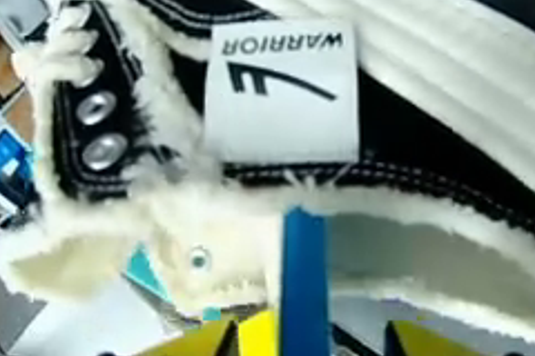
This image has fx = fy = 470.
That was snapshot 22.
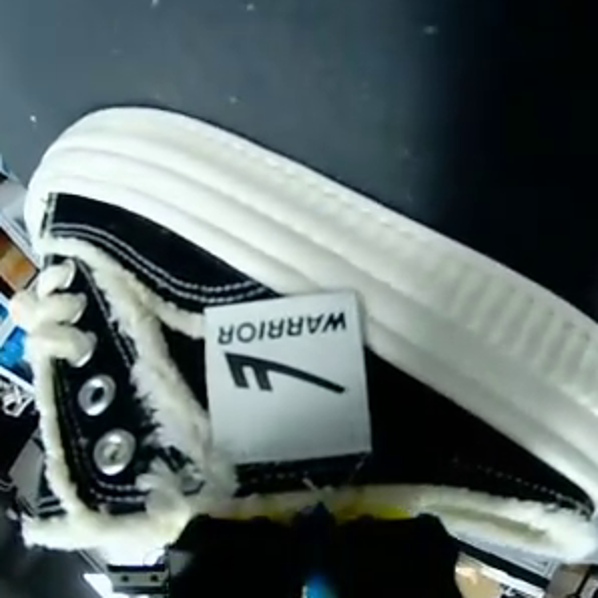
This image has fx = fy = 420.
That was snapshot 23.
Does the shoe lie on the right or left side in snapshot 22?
Right.
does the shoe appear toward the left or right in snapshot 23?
Left.
